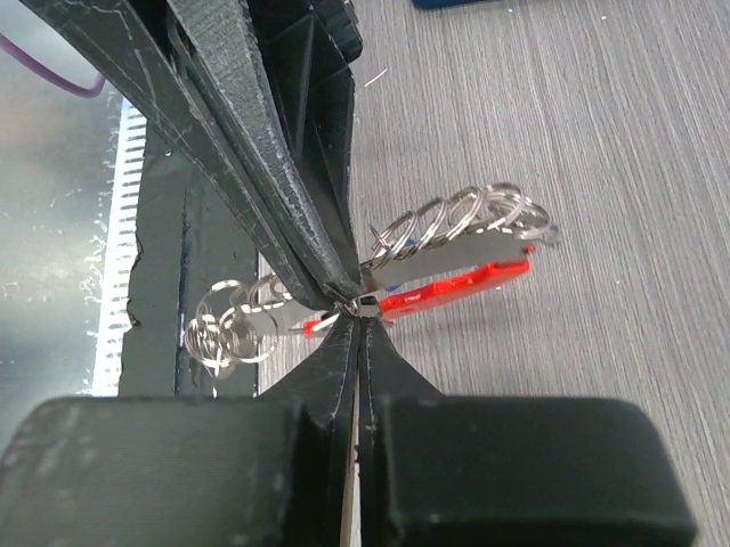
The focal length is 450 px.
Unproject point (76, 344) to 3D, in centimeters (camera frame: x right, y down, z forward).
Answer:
(-22.1, 5.5, 33.7)

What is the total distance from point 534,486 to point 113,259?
386 millimetres

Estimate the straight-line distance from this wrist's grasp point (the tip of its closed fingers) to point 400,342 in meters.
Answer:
0.160

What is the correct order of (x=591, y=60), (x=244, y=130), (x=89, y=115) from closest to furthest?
(x=244, y=130)
(x=591, y=60)
(x=89, y=115)

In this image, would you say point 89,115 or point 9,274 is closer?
point 9,274

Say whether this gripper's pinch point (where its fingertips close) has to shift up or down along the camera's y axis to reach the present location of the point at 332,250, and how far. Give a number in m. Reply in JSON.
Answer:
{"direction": "up", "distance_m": 0.024}

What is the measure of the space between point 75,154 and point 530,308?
15.55 inches

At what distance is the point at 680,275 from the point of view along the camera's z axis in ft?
0.953

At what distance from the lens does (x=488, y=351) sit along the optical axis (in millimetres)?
294

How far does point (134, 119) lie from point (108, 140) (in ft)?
0.094

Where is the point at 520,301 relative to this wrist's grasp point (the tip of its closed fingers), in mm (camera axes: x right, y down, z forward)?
(106, 1, 151)

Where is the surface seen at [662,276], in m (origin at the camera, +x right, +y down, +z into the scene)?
(0.195, 0.002, 0.292)

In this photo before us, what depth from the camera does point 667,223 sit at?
301 millimetres

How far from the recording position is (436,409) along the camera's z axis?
34 millimetres

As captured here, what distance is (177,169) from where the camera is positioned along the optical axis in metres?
0.365

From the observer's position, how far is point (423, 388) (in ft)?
0.287

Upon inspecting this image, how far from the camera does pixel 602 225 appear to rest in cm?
30.7

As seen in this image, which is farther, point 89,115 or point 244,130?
point 89,115

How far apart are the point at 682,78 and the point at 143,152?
0.428 meters

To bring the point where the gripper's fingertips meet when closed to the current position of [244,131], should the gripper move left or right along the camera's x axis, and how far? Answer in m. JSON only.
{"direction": "left", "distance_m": 0.025}

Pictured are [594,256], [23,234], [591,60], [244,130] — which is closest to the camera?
[244,130]

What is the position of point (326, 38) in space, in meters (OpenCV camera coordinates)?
(-0.012, -0.072, 0.136)

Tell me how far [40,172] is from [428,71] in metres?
0.344

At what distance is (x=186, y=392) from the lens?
31.6 centimetres

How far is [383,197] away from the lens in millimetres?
335

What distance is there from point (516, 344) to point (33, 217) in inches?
15.76

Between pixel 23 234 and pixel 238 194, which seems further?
pixel 23 234
